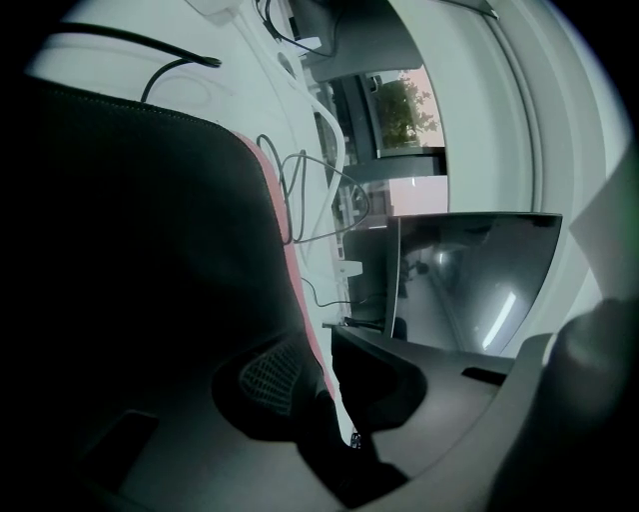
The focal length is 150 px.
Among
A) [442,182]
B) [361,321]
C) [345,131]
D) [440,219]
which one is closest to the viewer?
[440,219]

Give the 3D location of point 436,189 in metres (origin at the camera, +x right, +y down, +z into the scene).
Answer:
(0.471, -0.259, 0.497)

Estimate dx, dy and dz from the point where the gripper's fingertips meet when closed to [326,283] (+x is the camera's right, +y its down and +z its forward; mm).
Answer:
(5, 1, 164)

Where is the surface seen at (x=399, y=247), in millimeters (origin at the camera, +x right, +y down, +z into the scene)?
(113, -9, 199)

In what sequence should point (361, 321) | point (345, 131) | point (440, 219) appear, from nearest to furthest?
point (440, 219)
point (361, 321)
point (345, 131)

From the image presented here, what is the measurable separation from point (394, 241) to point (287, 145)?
0.608 feet

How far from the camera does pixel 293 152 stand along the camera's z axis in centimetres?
17.0

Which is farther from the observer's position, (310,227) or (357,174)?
(357,174)

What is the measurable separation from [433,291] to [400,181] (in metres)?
0.50

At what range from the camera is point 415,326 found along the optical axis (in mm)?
251

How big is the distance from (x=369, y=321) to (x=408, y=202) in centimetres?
48.8

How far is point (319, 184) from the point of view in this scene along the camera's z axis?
0.27m

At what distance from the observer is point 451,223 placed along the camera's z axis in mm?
164

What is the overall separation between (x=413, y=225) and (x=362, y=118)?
611mm

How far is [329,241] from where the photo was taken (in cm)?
32.2

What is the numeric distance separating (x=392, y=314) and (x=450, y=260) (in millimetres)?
136

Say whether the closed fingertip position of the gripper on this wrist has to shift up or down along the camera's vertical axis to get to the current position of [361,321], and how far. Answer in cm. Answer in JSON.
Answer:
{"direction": "down", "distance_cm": 13.6}

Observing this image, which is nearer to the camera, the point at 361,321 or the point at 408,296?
the point at 408,296

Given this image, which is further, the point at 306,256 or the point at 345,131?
the point at 345,131

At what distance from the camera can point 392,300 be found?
0.784 feet

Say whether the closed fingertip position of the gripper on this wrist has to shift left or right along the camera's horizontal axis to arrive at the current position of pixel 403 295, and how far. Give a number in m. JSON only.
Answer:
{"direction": "right", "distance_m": 0.132}

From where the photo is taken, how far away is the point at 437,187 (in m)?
0.49

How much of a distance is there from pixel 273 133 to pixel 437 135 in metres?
0.70

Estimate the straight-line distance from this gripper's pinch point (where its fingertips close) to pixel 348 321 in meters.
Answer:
0.33

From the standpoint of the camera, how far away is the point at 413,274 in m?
0.21

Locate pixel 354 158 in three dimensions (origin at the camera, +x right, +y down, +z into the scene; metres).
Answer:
(0.147, -0.400, 0.568)

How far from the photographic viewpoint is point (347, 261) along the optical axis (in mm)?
369
